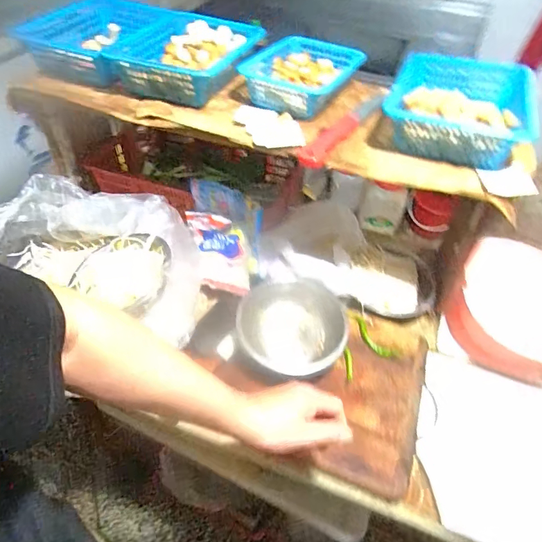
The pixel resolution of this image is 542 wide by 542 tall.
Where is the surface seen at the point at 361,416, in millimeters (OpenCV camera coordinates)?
(143, 230, 672)

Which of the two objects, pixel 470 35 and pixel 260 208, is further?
pixel 470 35

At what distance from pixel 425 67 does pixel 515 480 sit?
0.696m

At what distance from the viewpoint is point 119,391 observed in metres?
0.402

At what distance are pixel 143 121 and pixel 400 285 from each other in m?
0.546

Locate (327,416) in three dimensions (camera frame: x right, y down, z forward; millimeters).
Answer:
(65, 168, 489)

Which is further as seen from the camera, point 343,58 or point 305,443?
point 343,58

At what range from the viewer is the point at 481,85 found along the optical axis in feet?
2.361

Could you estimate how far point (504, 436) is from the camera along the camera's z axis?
0.704m

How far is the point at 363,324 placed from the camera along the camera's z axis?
2.556 feet

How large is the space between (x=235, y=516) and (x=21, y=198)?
0.991m

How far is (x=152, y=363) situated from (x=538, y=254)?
79.2cm

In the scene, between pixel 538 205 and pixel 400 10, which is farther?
pixel 538 205

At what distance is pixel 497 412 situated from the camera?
2.385 feet

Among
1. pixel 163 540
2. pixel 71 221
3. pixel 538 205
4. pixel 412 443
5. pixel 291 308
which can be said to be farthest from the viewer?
pixel 538 205

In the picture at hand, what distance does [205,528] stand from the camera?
1.182 meters

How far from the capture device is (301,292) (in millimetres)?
768

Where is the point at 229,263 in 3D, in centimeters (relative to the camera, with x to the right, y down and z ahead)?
(-8.0, -1.6, 80.0)

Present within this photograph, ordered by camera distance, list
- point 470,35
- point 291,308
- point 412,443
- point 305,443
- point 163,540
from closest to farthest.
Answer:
point 305,443 → point 412,443 → point 291,308 → point 163,540 → point 470,35

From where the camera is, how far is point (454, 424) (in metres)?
0.697

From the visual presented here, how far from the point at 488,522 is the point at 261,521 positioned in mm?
744

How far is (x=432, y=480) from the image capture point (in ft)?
2.082

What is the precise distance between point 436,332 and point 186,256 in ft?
1.630
